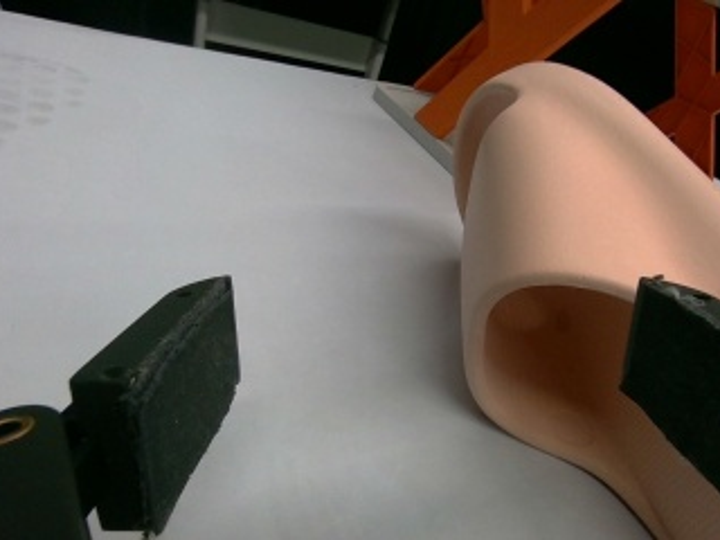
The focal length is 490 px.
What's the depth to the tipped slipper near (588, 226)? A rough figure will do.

13 centimetres.

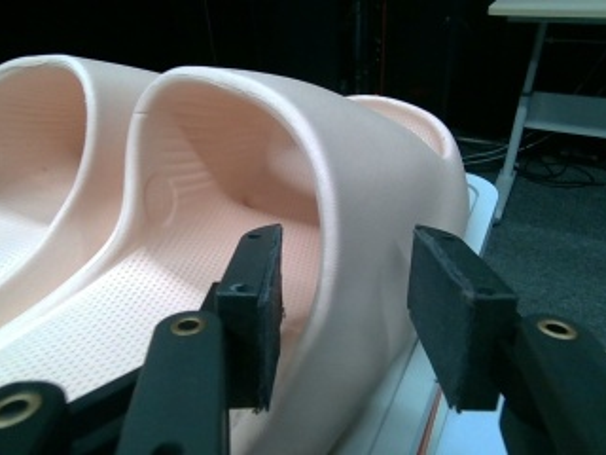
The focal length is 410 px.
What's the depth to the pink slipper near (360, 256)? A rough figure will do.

9 centimetres.

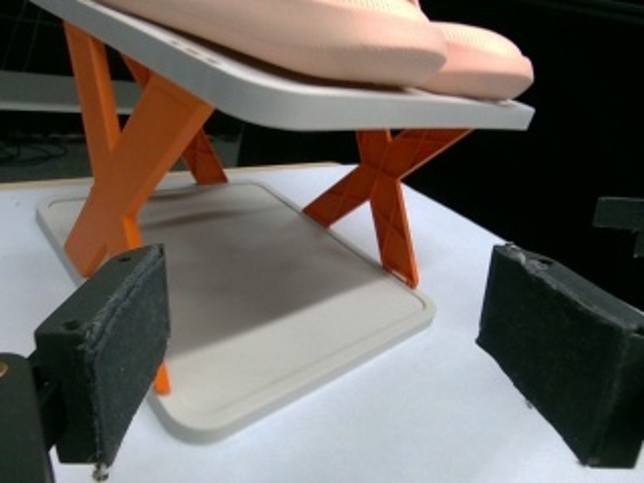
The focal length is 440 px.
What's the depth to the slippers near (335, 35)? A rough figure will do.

16 centimetres.

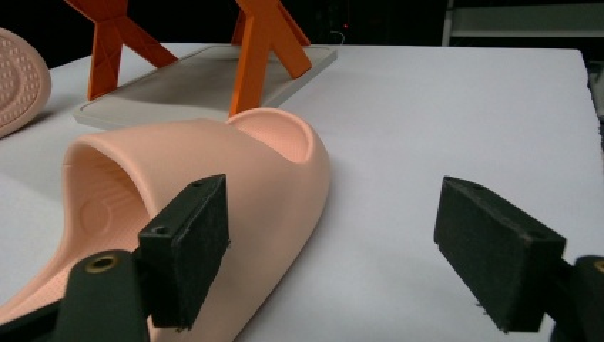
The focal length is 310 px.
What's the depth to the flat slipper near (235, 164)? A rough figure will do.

14 centimetres.

